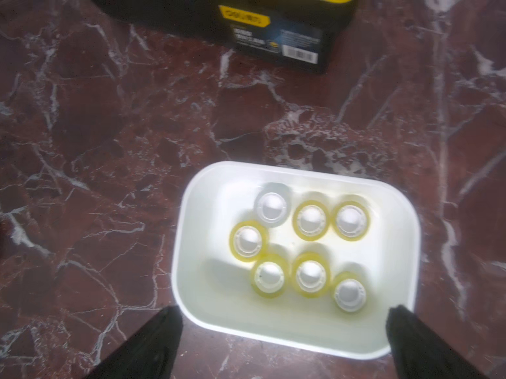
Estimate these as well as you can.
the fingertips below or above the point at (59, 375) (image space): Above
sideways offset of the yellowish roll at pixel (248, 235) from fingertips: Left 4.9 centimeters
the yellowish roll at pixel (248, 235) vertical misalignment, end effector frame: Down 9.1 centimeters
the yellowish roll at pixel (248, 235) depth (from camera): 29.3 centimeters
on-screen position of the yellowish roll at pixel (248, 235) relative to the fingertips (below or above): Above
